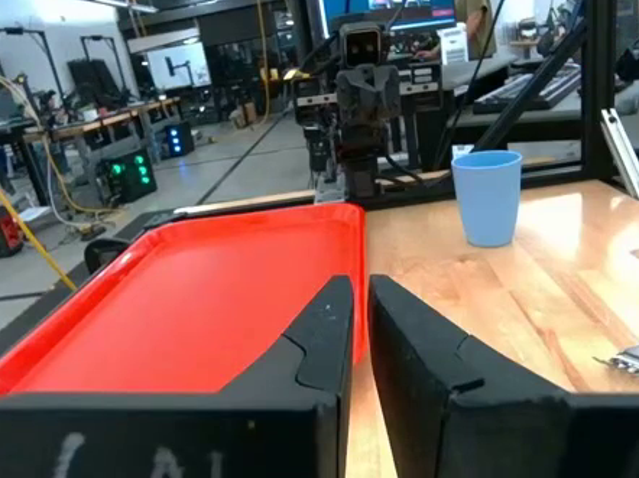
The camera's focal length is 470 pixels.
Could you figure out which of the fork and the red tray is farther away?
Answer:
red tray
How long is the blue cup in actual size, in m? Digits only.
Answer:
0.114
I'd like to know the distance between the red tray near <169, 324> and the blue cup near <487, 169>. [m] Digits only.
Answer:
0.381
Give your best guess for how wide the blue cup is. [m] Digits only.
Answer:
0.068
